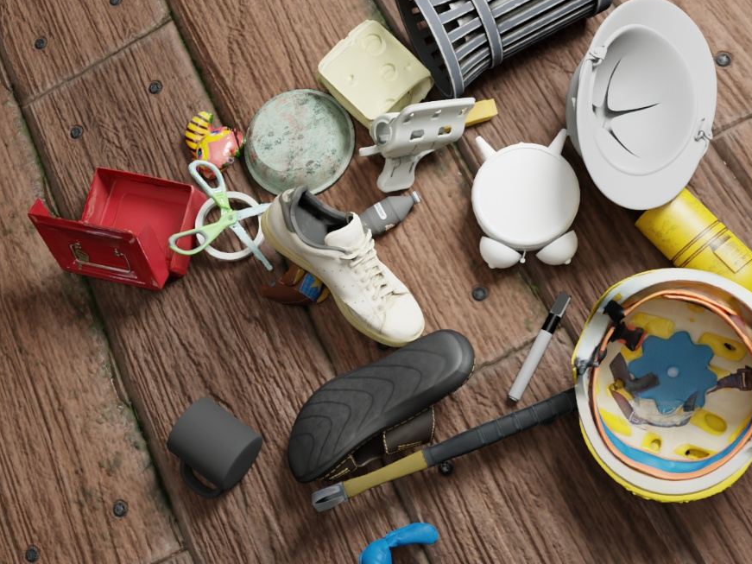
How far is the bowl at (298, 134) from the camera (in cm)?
105.5
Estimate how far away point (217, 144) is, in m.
1.052
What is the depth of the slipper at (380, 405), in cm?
93.7
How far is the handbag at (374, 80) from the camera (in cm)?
102.4
